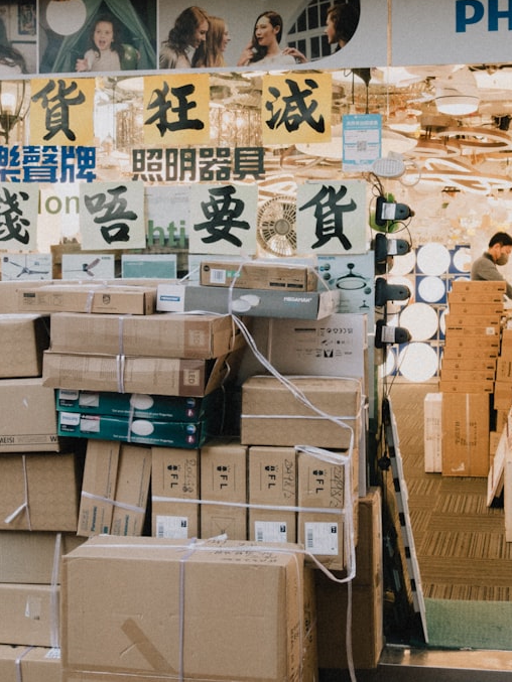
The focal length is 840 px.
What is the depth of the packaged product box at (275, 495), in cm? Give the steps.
Edge pixels: (271, 447), (271, 543)
Physical size ~ 33.0 cm
Apparent size = 543 - 447 = 96 px
Distance from the camera = focal length * physical size / apparent size = 840 * 33.0 / 96 = 288.8 cm
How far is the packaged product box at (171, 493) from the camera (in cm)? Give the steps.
Edge pixels: (175, 449), (174, 538)
Physical size ~ 31.6 cm
Apparent size = sqrt((175 - 174)**2 + (538 - 449)**2) = 89 px
Distance from the camera = focal length * physical size / apparent size = 840 * 31.6 / 89 = 298.2 cm
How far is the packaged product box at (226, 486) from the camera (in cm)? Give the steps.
Edge pixels: (224, 443), (223, 537)
Physical size ~ 32.6 cm
Apparent size = sqrt((224 - 223)**2 + (537 - 443)**2) = 94 px
Distance from the camera = focal length * physical size / apparent size = 840 * 32.6 / 94 = 291.3 cm
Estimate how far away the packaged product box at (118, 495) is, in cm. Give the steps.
Edge pixels: (112, 441), (112, 535)
Physical size ~ 33.3 cm
Apparent size = 535 - 441 = 94 px
Distance from the camera = focal length * physical size / apparent size = 840 * 33.3 / 94 = 297.6 cm
